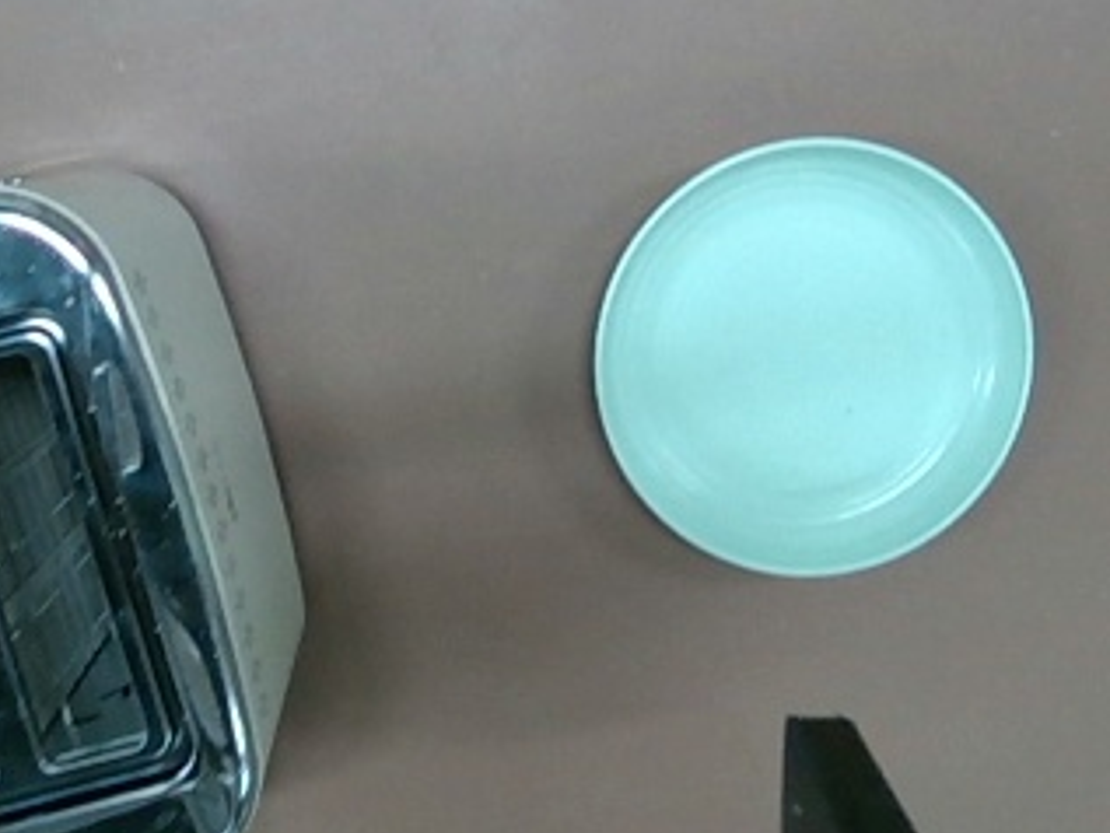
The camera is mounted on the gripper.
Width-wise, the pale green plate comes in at 7.8 in.
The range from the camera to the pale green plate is 24.5 in.
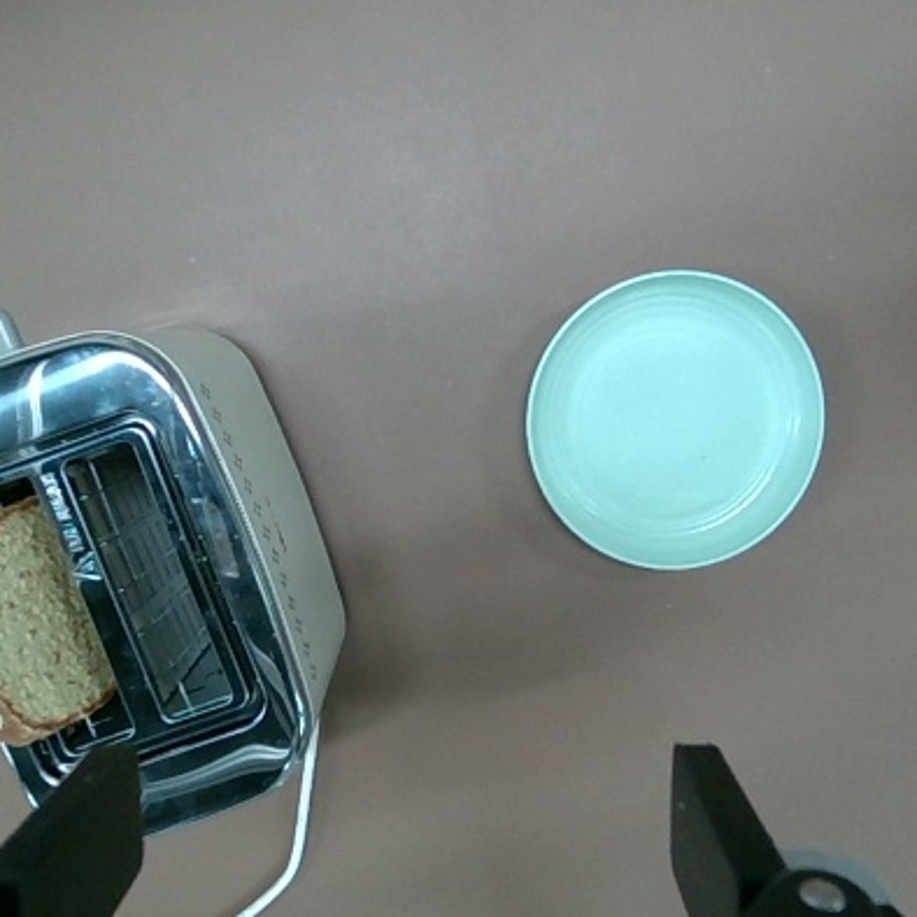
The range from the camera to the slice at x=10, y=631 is 16.1 in.
